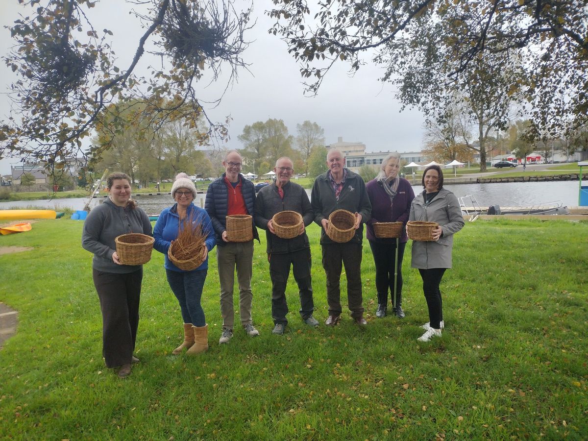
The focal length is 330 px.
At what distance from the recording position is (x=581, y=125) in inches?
270

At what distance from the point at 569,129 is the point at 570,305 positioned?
4.54 metres

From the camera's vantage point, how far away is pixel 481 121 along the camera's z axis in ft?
29.8

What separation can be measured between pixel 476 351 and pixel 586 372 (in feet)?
3.04

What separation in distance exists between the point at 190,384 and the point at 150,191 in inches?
1979

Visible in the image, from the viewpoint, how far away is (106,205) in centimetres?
343

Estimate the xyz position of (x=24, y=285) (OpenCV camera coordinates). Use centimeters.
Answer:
(-575, 140, 695)

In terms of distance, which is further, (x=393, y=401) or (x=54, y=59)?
(x=54, y=59)

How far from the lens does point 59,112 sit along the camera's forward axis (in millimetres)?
4238

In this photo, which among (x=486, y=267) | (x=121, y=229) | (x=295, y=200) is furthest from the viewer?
(x=486, y=267)

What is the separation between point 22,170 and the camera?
424 centimetres

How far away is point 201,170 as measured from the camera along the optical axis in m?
45.7

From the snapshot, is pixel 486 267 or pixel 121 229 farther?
pixel 486 267

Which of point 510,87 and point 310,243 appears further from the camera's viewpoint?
point 310,243

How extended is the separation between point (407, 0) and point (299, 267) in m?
4.06

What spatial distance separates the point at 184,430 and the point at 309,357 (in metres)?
1.47

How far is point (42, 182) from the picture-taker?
1976 inches

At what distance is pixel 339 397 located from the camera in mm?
3004

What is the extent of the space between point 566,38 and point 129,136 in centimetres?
2324

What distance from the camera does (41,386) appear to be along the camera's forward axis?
3322 mm

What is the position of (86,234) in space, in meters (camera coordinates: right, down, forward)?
(-2.08, 0.14, 3.27)

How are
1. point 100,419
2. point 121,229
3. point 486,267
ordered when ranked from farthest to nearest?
point 486,267 > point 121,229 > point 100,419

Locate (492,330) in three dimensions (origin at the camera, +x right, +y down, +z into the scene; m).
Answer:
(2.44, 1.35, 4.00)
